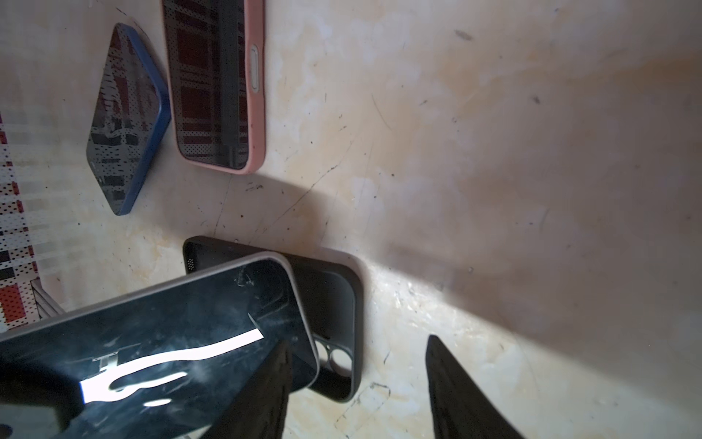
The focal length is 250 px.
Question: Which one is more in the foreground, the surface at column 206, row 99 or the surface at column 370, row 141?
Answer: surface at column 370, row 141

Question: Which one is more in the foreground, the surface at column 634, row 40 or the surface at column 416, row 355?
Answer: surface at column 634, row 40

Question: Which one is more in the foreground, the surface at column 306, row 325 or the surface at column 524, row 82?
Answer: surface at column 524, row 82

